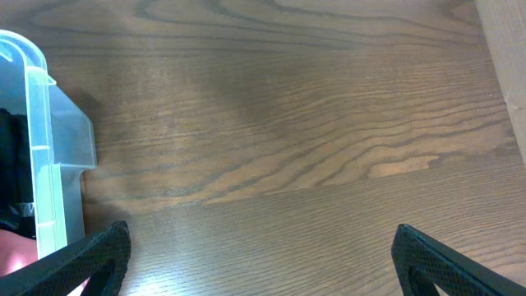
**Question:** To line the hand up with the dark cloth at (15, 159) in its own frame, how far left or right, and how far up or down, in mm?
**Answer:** 262 mm to the left and 57 mm down

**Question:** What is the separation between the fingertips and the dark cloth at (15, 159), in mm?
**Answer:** 321 mm

